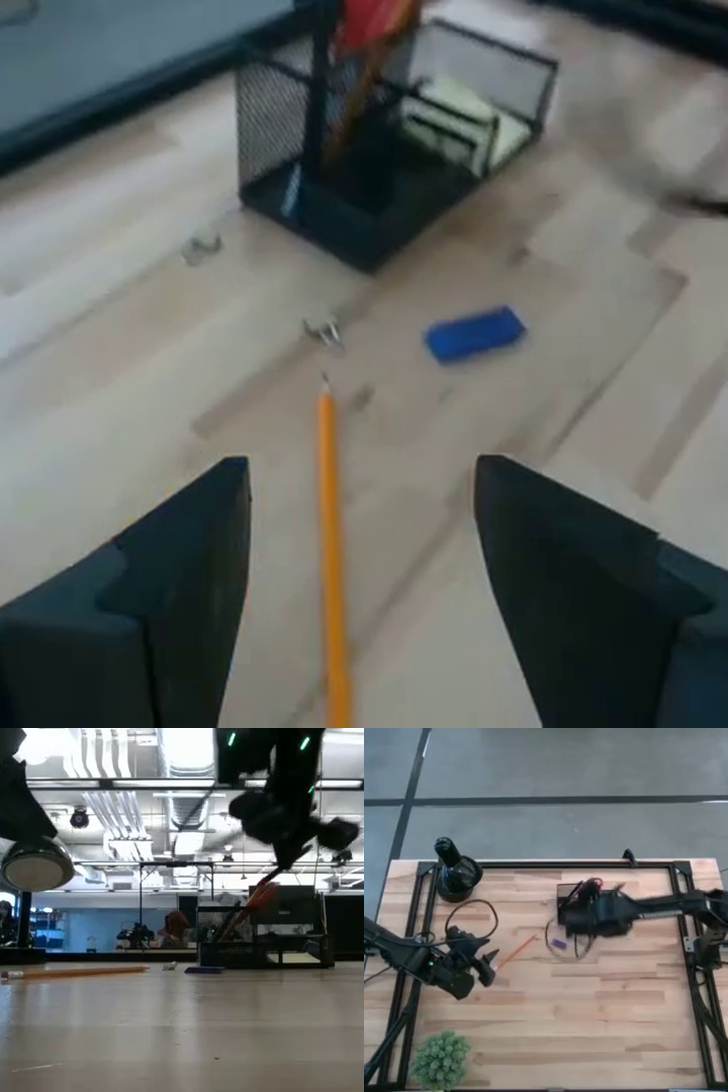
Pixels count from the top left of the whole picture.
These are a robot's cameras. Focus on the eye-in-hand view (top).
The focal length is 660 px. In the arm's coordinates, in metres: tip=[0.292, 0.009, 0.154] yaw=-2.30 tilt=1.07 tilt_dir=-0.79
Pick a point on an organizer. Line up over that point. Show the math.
Organizer: pixel (391, 126)
Spot straight below the gripper: (287, 708)
Gap right in the picture ≈ 0.060 m
Gap up in the picture ≈ 0.346 m
Picture right, in the arm's axes = (cos(yaw), sin(yaw)) = (cos(-2.30), sin(-2.30)) = (-0.666, -0.746)
Picture up, in the arm's axes = (-sin(yaw), cos(yaw)) = (0.746, -0.666)
Move = gap right · picture right + gap up · picture up = 0.060 · (-0.666, -0.746) + 0.346 · (0.746, -0.666) = (0.218, -0.275) m
Target = tip + move = (0.292, 0.009) + (0.218, -0.275) = (0.510, -0.266) m
Length of the move = √(0.218² + (-0.275)²) = 0.351 m
Lined up already (within 0.02 m)? 0.351 ≥ 0.02, so no
